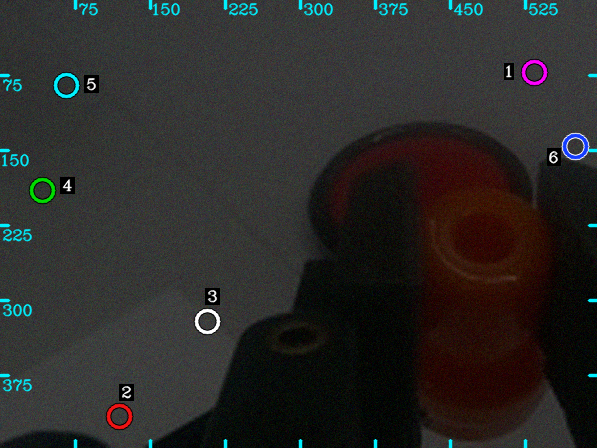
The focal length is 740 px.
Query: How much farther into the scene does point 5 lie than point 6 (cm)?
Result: 9.2
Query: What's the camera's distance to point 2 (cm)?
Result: 20.3
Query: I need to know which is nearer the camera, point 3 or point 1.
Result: point 3
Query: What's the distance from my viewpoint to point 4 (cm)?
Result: 28.3
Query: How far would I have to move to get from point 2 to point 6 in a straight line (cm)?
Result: 16.6
